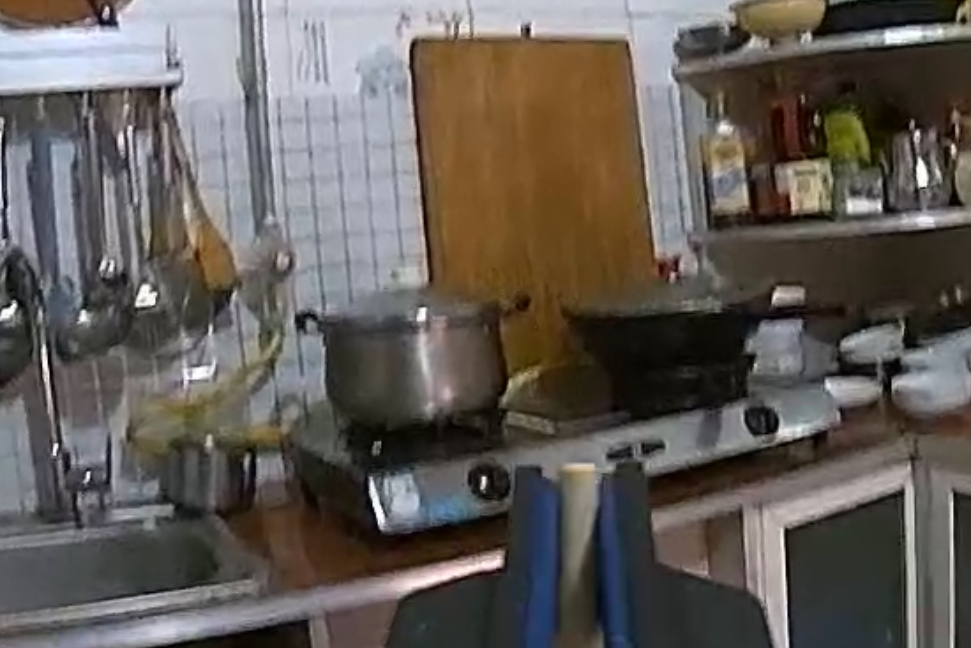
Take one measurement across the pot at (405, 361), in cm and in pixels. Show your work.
Real size: about 17.9 cm
Edges: (406, 288), (434, 425)
Size in pixels = sqrt((434 - 406)^2 + (425 - 288)^2) = 140 px
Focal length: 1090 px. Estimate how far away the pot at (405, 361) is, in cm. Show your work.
Distance from the camera = focal length * real size / size in pixels = 1090 * 17.9 / 140 = 139.4 cm
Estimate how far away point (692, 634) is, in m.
0.092
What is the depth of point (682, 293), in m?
1.584
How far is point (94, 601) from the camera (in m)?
1.066
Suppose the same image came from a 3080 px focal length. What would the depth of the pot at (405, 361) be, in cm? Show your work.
Distance from the camera = focal length * real size / size in pixels = 3080 * 17.9 / 140 = 393.8 cm
